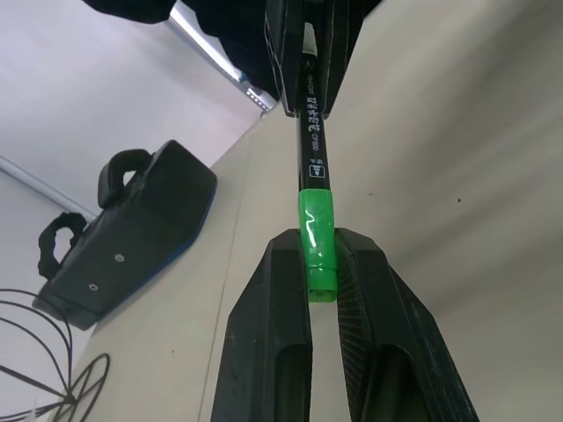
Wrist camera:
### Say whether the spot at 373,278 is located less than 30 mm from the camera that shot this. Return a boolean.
false

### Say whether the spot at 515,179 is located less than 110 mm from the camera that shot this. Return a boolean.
false

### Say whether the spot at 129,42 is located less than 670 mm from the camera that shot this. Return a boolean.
false

